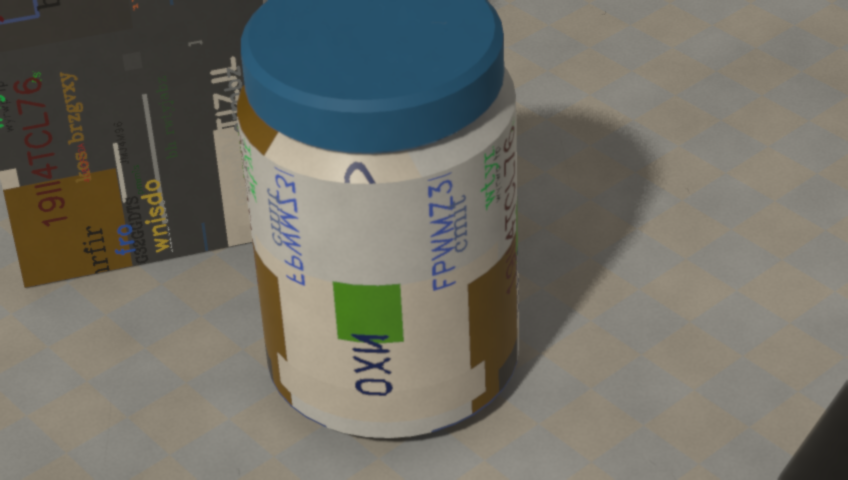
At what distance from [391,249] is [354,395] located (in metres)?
0.049

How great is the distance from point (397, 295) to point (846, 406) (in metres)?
0.207

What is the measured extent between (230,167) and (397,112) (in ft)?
0.407

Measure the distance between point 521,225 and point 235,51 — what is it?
10.2 centimetres

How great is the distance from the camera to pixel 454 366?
0.490 metres

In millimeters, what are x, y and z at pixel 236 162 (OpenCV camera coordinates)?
(-53, -22, 553)

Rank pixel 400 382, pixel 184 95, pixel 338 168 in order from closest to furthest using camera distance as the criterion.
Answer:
pixel 338 168
pixel 400 382
pixel 184 95

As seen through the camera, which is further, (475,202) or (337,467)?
(337,467)

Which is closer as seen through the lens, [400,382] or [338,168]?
[338,168]

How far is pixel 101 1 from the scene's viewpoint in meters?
0.510

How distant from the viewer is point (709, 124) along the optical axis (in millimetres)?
609

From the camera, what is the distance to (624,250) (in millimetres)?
563

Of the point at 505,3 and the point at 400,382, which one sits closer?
the point at 400,382

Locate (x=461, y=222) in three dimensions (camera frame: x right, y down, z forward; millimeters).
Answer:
(9, -4, 464)

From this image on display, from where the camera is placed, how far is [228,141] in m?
0.548

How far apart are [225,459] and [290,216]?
0.252 feet

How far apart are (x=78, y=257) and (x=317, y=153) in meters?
0.132

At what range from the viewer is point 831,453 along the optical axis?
0.275 metres

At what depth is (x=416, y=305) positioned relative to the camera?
473 millimetres

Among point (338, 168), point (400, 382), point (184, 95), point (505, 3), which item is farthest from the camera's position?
point (505, 3)

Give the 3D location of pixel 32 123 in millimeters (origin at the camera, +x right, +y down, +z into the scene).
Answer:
(-105, -31, 527)

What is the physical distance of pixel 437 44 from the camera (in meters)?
0.456

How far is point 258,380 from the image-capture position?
52.7 cm
